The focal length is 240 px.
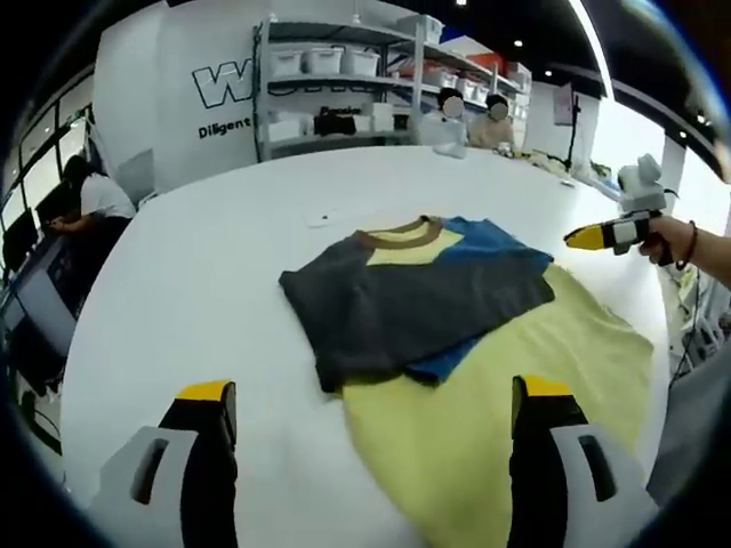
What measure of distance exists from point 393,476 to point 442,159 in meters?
0.972

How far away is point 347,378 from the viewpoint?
0.163 m

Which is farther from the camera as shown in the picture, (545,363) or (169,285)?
(169,285)

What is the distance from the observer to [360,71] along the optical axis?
5.071ft

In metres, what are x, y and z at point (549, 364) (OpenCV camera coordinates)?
(0.166, 0.084, 0.168)

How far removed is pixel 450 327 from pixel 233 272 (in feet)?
0.825

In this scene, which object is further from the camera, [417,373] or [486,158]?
[486,158]

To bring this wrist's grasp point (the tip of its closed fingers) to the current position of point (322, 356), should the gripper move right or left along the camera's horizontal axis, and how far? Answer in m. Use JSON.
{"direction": "left", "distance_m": 0.034}

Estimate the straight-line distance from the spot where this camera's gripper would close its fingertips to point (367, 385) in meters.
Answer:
0.046

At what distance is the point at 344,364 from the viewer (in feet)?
0.552

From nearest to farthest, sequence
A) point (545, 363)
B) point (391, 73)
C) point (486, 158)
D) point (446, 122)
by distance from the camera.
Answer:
point (545, 363)
point (486, 158)
point (446, 122)
point (391, 73)

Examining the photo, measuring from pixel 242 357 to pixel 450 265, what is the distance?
0.240 meters

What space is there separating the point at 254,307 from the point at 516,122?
4.947 metres

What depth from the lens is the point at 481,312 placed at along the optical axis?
0.712 ft

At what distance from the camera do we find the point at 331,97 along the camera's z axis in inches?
82.52

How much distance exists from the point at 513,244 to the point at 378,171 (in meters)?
0.421

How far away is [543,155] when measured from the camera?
1397 millimetres

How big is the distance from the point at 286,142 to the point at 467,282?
1872mm

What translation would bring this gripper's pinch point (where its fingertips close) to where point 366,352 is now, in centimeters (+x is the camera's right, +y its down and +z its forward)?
(-0.1, 0.9, 5.3)

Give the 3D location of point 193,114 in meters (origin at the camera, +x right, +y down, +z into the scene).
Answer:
(-1.627, -1.463, 1.398)

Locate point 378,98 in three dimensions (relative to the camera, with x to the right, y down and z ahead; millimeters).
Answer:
(93, -2130, 2385)

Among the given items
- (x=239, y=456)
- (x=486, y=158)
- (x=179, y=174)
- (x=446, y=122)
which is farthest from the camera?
(x=179, y=174)

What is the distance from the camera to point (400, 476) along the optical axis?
11.0cm

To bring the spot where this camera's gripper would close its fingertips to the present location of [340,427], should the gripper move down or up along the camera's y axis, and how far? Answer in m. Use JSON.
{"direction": "down", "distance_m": 0.053}

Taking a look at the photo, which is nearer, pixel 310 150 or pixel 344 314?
pixel 344 314

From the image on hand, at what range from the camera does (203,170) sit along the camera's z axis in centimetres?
175.4

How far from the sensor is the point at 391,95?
2366 mm
